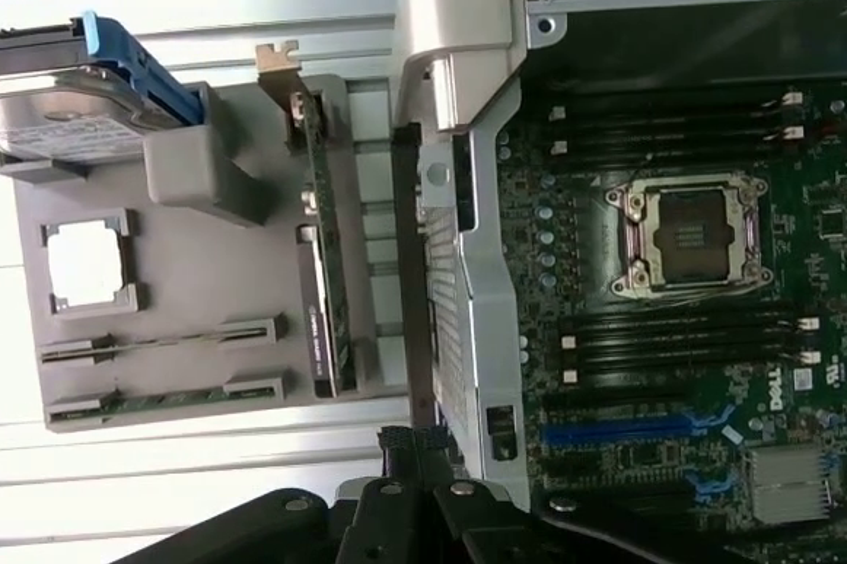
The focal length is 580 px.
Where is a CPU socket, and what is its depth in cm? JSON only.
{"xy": [690, 228], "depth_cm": 35.3}
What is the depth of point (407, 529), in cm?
9.1
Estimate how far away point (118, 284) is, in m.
0.349
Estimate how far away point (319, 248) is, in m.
0.292
